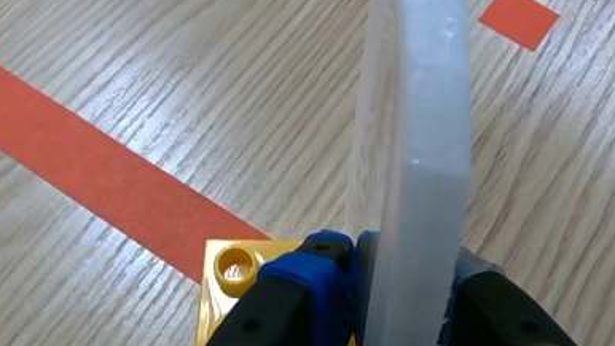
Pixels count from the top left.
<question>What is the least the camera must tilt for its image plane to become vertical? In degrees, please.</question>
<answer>About 61 deg.</answer>
